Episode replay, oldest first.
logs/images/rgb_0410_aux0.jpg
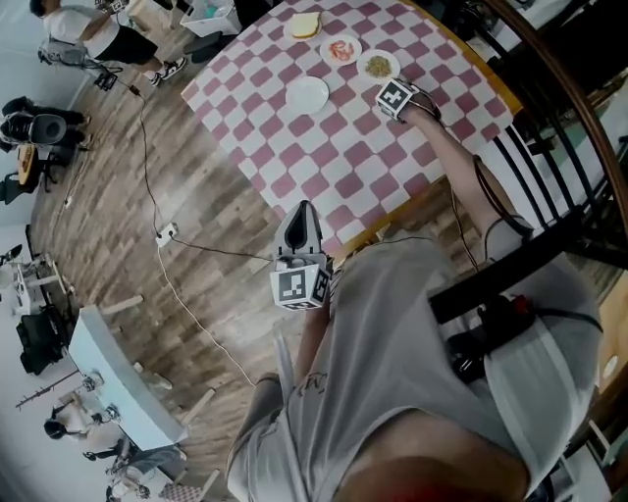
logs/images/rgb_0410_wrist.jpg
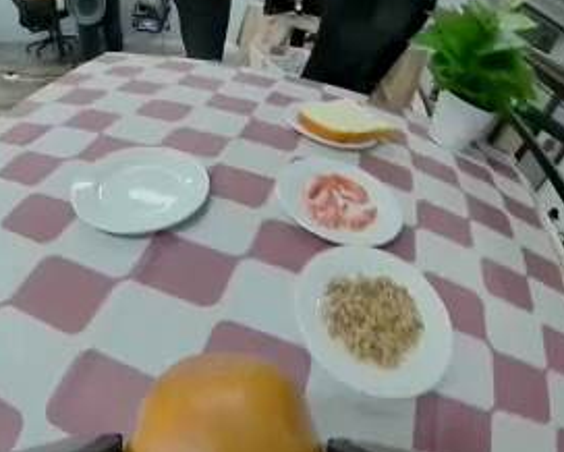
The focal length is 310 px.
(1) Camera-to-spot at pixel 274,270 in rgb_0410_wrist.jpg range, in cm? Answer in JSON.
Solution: {"value_cm": 29.6}
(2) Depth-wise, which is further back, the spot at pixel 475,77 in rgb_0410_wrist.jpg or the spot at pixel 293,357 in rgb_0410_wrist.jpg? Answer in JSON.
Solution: {"value": "spot at pixel 475,77 in rgb_0410_wrist.jpg"}
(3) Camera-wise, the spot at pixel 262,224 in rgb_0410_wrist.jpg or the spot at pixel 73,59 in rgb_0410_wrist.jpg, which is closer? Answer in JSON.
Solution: {"value": "spot at pixel 262,224 in rgb_0410_wrist.jpg"}
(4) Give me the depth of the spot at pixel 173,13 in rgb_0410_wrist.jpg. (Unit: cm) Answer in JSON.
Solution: {"value_cm": 310.0}
